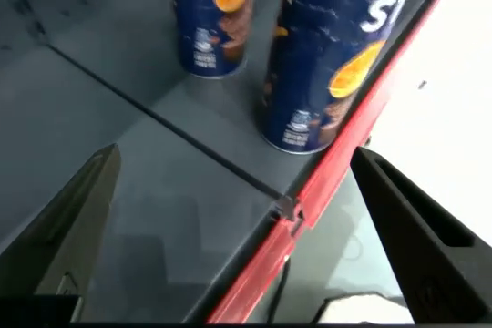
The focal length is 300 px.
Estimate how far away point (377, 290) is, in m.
1.06
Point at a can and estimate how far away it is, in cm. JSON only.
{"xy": [332, 32], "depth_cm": 16.2}
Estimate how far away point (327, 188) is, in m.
0.26
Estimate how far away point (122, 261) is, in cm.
20.1
